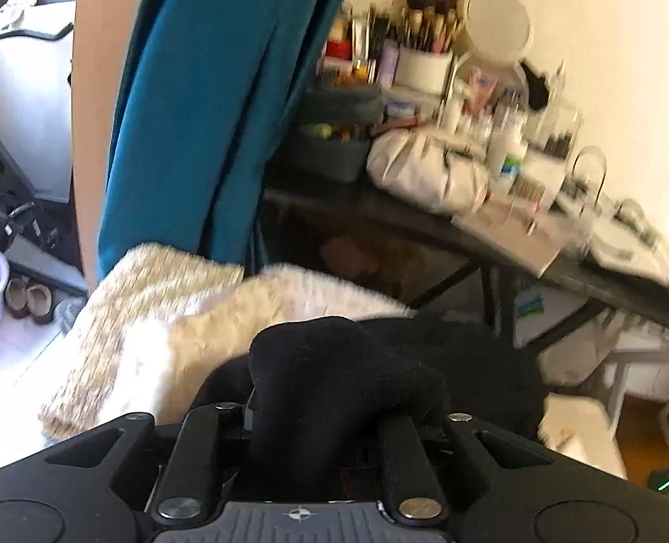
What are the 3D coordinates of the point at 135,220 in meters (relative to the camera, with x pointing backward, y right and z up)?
(-0.522, -0.277, 0.074)

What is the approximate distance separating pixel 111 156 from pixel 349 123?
0.367 m

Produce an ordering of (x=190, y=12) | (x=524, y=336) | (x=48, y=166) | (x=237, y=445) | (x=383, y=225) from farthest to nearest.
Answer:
(x=48, y=166)
(x=524, y=336)
(x=383, y=225)
(x=190, y=12)
(x=237, y=445)

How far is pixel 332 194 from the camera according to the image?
627 millimetres

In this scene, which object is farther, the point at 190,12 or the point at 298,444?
the point at 190,12

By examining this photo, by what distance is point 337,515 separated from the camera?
58 millimetres

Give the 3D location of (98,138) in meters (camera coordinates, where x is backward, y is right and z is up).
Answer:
(-0.522, -0.352, 0.208)

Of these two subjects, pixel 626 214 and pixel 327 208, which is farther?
pixel 626 214

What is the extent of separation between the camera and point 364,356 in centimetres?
10.5

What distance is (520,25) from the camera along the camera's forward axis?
0.760m

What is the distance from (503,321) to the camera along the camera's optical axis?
74.3 cm

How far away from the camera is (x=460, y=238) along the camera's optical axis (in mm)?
614

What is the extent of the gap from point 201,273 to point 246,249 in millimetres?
87

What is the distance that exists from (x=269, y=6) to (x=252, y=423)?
442 mm

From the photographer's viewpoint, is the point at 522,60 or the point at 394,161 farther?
the point at 522,60

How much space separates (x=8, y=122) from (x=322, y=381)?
5.353 ft

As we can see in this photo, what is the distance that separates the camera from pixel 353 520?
0.057m

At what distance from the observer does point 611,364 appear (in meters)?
1.123

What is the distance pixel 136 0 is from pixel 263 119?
0.792 feet

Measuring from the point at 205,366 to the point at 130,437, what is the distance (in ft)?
1.240

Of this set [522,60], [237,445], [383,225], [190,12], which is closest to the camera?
[237,445]

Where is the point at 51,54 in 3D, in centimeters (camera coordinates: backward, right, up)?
(-97.0, -91.2, 73.9)

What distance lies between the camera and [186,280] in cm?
53.8
